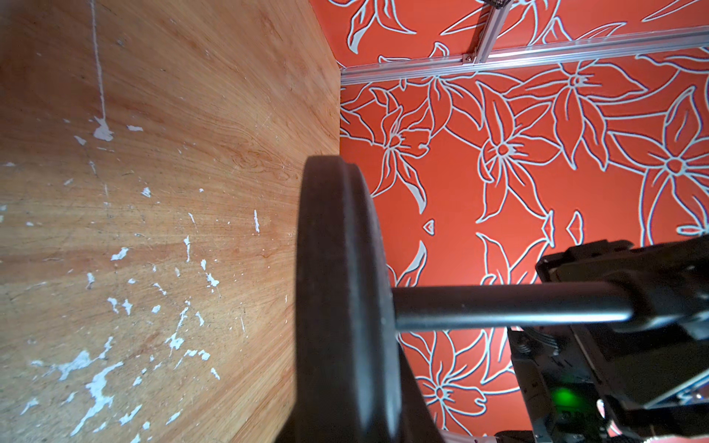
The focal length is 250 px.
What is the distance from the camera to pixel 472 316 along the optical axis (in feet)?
0.299

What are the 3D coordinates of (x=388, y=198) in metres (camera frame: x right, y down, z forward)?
(0.091, -0.044, 0.752)

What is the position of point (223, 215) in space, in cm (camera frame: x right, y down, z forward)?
(-14.4, 0.1, 26.5)

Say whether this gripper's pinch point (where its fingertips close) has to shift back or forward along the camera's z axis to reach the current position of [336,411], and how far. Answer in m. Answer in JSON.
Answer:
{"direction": "back", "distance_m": 0.043}

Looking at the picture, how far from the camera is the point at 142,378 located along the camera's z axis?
0.602ft

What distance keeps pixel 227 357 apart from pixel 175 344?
0.241 feet

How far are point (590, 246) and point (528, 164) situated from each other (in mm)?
596

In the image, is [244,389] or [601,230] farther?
[601,230]

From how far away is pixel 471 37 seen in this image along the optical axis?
643 mm

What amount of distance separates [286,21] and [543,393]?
55.6 cm

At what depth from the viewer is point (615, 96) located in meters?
0.643

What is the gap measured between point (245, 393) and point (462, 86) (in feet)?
2.692

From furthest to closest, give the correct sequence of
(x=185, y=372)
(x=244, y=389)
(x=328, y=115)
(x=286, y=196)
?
(x=328, y=115)
(x=286, y=196)
(x=244, y=389)
(x=185, y=372)

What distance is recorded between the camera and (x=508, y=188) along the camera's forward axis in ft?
2.244

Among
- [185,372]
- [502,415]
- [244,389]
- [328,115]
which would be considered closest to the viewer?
[185,372]

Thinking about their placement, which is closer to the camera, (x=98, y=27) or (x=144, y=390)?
(x=98, y=27)

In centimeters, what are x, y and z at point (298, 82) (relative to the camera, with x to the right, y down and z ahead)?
(-10.8, -21.9, 44.2)

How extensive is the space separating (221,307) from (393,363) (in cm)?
25.6

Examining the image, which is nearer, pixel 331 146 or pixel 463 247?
pixel 331 146

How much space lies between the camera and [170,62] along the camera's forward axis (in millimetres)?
205

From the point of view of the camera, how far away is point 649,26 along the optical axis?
591 mm

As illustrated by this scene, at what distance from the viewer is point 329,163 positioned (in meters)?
0.077

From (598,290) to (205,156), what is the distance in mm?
297

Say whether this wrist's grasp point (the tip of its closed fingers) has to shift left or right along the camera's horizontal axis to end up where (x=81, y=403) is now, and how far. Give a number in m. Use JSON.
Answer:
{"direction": "left", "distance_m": 0.167}

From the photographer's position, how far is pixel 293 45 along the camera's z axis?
16.75 inches

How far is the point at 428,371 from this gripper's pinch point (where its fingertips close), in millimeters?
740

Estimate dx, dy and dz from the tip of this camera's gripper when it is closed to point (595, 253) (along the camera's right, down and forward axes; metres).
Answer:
(0.166, -0.024, 0.079)
